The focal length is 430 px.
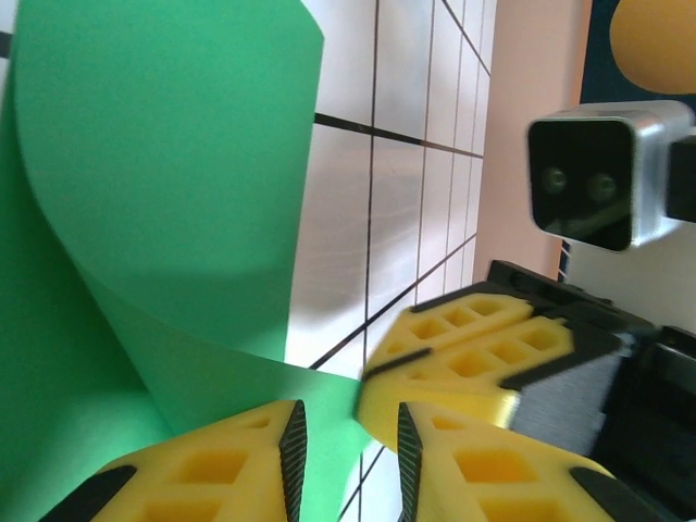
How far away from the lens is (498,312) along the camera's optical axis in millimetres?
142

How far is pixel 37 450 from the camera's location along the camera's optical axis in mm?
80

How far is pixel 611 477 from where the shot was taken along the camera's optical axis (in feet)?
0.20

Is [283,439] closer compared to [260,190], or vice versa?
[283,439]

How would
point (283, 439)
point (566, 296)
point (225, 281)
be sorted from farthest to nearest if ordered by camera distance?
point (566, 296) > point (225, 281) > point (283, 439)

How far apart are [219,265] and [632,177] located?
12.0 centimetres

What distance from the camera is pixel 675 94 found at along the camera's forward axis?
1.751ft

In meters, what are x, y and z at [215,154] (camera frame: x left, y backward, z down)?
(0.035, -0.114, -0.029)

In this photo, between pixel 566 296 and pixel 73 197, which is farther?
pixel 566 296

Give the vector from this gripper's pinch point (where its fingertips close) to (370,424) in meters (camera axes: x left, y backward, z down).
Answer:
(-0.005, -0.025, 0.010)

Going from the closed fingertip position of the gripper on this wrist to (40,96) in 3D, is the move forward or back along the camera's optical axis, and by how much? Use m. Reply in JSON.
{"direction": "back", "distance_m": 0.020}

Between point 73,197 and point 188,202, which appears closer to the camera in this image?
point 73,197

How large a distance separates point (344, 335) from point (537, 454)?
0.14m

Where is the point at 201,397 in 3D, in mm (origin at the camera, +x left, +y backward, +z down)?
(29, -87, 27)

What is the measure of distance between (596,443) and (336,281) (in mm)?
112

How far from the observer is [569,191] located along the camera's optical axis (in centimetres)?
14.2

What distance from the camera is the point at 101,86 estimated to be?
8.3 cm

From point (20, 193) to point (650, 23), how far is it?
69.3 centimetres

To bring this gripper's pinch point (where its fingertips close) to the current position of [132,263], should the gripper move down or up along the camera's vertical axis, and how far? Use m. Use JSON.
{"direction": "up", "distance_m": 0.034}

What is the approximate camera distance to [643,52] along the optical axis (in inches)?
21.16

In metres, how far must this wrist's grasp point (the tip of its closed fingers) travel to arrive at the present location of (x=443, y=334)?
0.05

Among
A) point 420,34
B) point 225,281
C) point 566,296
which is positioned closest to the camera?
point 225,281

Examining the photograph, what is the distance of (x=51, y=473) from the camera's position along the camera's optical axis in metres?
0.08

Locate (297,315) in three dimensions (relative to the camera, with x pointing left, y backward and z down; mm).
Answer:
(18, -164, 20)

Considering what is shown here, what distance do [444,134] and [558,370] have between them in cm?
27.6

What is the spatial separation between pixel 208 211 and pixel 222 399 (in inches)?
1.99

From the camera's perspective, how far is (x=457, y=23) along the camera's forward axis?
1.140ft
